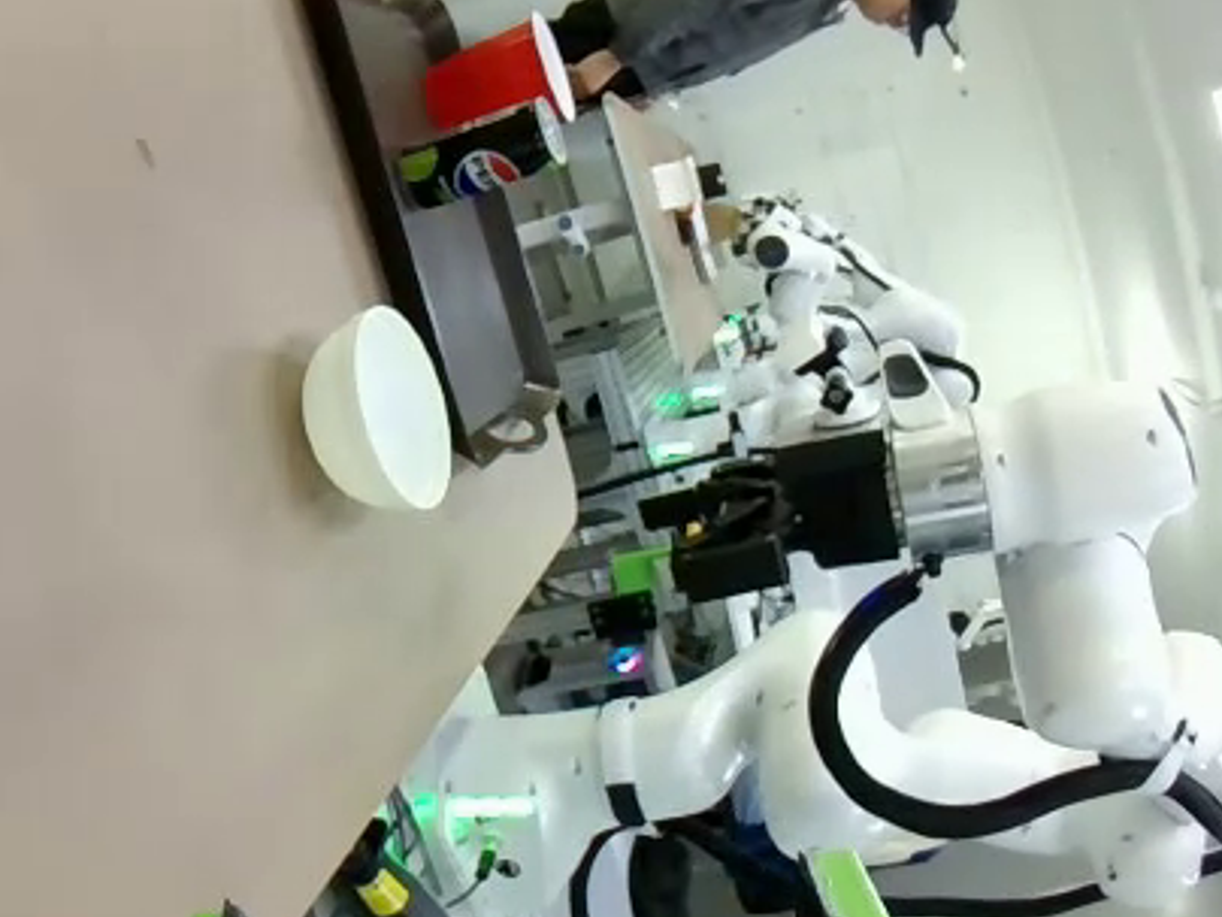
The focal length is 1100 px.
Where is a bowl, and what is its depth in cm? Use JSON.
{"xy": [370, 394], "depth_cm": 57.8}
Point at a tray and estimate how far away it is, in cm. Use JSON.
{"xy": [452, 258], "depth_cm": 86.8}
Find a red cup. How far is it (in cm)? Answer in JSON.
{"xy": [506, 71], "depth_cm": 85.0}
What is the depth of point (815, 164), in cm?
393.3
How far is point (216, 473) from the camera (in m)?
0.530
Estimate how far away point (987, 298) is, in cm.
398.6
